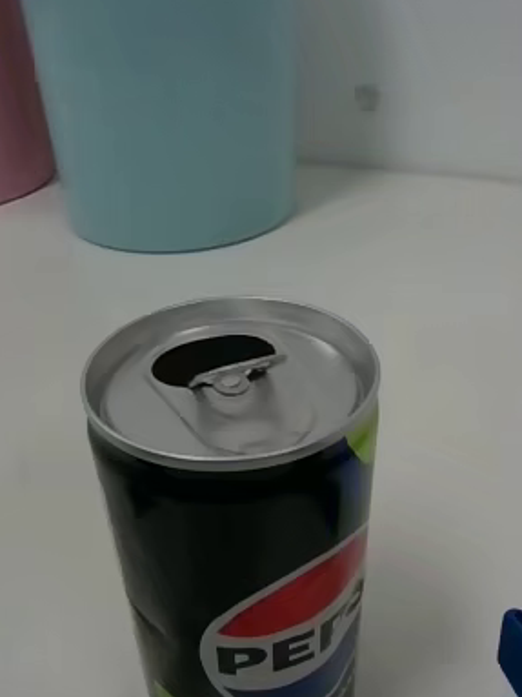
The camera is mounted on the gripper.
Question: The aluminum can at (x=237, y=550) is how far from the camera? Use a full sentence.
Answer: Measured from the camera, the aluminum can at (x=237, y=550) is 114 mm away.

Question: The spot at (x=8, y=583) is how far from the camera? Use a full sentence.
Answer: Measured from the camera, the spot at (x=8, y=583) is 212 mm away.

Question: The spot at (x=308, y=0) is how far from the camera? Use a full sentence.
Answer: Measured from the camera, the spot at (x=308, y=0) is 508 mm away.

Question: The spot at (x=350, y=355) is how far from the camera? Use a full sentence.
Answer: Measured from the camera, the spot at (x=350, y=355) is 131 mm away.

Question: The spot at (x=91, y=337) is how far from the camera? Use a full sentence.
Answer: Measured from the camera, the spot at (x=91, y=337) is 344 mm away.

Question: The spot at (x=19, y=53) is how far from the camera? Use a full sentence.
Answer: Measured from the camera, the spot at (x=19, y=53) is 490 mm away.

